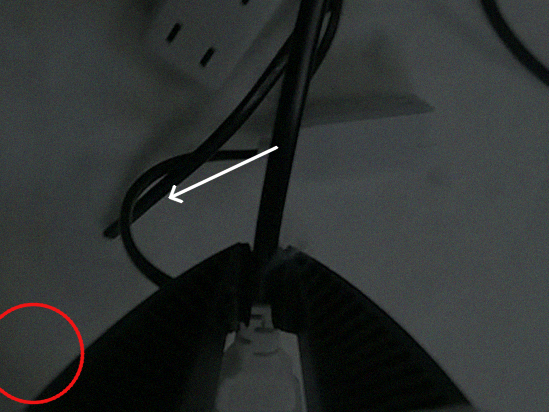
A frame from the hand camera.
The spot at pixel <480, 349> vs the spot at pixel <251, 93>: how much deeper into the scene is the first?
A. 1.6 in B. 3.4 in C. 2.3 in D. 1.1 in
C. 2.3 in
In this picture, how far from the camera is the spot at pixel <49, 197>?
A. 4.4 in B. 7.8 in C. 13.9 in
B. 7.8 in
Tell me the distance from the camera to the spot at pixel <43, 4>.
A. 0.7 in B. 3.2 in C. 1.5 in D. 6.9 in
D. 6.9 in
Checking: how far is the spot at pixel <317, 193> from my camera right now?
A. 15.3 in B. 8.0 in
B. 8.0 in
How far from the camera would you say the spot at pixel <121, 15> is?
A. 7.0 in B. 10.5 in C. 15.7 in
A. 7.0 in
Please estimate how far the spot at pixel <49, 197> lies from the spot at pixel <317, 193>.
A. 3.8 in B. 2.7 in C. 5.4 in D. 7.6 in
A. 3.8 in
